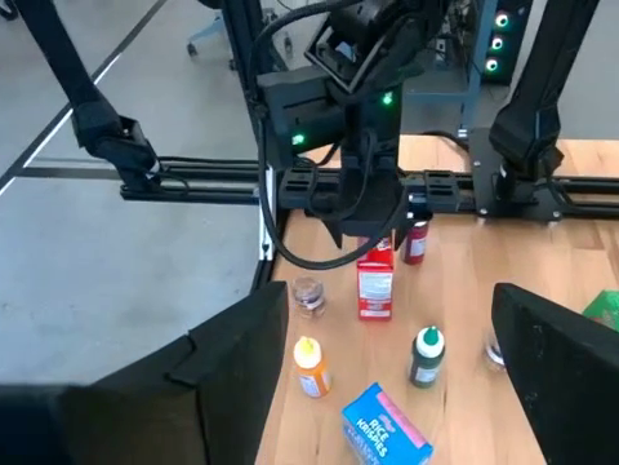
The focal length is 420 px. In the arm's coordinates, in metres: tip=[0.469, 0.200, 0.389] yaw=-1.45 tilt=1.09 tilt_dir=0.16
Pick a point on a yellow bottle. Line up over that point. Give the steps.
Yellow bottle: pixel (315, 379)
Where the gripper would land: below the image
Gap right in the image ≈ -0.077 m
Gap up in the image ≈ 0.117 m
Image right, in the arm's axes = (cos(yaw), sin(yaw)) = (cos(-1.45), sin(-1.45)) = (0.121, -0.993)
Image up, in the arm's axes = (-sin(yaw), cos(yaw)) = (0.993, 0.121)
Move = gap right × image right + gap up × image up = -0.077 × (0.121, -0.993) + 0.117 × (0.993, 0.121) = (0.107, 0.091) m
New position = tip + move = (0.469, 0.200) + (0.107, 0.091) = (0.576, 0.291) m
Distance to move = √(0.107² + 0.091²) = 0.140 m
Lined up already (within 0.02 m)? 0.140 ≥ 0.02, so no
